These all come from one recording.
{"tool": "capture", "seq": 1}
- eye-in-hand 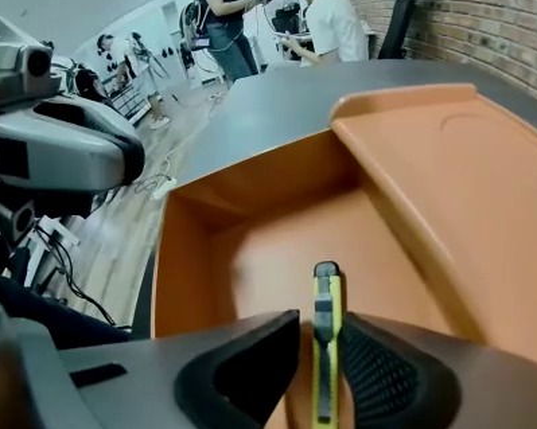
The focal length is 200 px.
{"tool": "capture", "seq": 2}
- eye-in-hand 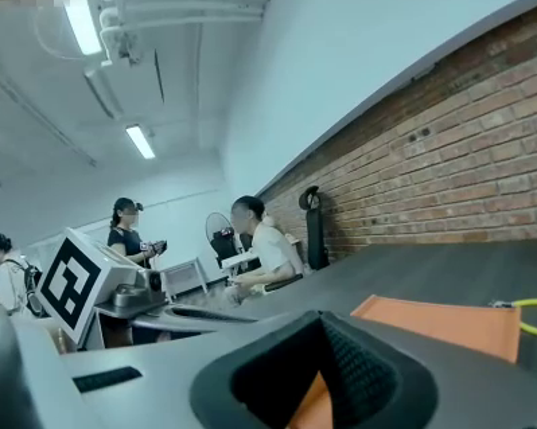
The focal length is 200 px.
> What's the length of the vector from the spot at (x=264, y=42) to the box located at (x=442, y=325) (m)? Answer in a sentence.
My estimate is 2.078 m.
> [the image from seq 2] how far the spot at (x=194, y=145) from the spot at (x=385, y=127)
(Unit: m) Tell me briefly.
Estimated: 4.347 m.
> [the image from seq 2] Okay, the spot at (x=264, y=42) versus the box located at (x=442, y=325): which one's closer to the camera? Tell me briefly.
Going with the box located at (x=442, y=325).
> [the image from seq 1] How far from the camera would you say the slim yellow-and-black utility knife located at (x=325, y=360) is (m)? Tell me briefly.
0.098 m from the camera.
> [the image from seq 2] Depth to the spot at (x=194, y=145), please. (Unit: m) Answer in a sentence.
That's 4.415 m.
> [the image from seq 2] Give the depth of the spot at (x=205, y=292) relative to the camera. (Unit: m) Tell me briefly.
Maybe 4.162 m.
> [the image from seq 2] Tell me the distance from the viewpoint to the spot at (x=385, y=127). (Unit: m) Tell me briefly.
0.807 m.
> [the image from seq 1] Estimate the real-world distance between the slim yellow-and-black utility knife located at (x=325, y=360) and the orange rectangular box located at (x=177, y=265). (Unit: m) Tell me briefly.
roughly 0.101 m
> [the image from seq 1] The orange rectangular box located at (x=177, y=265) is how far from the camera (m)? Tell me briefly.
Depth: 0.118 m.
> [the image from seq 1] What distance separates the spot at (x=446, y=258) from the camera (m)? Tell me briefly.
Close to 0.048 m.
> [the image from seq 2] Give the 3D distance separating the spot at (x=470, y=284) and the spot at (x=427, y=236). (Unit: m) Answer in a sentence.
My estimate is 0.526 m.
